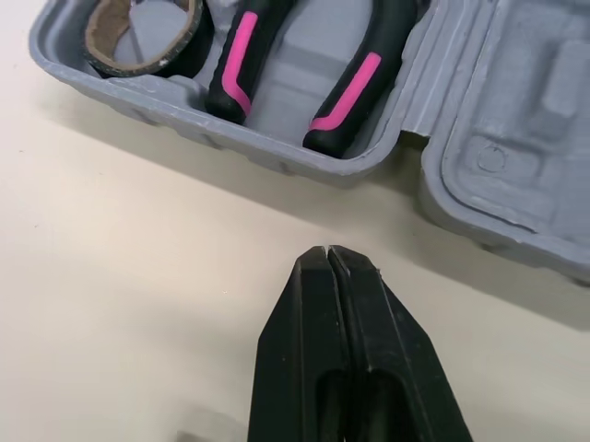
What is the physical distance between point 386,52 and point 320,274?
6.7cm

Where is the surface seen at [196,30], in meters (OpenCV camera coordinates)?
(-0.032, -0.060, 0.114)

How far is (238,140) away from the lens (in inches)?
3.84

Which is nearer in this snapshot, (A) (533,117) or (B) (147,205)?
(A) (533,117)

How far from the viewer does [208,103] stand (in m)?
0.104

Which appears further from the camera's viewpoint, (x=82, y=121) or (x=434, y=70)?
(x=82, y=121)

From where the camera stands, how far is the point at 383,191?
4.42 inches

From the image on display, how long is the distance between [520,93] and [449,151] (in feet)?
0.114

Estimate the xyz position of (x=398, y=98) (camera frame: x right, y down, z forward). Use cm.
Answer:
(2.7, -3.3, 9.6)

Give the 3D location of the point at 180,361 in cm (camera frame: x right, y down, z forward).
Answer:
(-3.7, 4.4, 11.1)

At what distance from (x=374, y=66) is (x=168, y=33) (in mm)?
70

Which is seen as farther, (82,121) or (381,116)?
(82,121)

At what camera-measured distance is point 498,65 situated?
4.09 inches

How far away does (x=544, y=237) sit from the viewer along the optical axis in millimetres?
84

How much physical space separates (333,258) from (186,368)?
5.9 cm

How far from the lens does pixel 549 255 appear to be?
3.26 inches

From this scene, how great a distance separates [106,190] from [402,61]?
0.105m

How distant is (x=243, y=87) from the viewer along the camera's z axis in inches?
4.13

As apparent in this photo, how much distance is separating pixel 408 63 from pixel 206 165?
7.0cm

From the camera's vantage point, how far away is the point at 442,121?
0.093 m

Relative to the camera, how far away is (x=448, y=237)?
0.107m
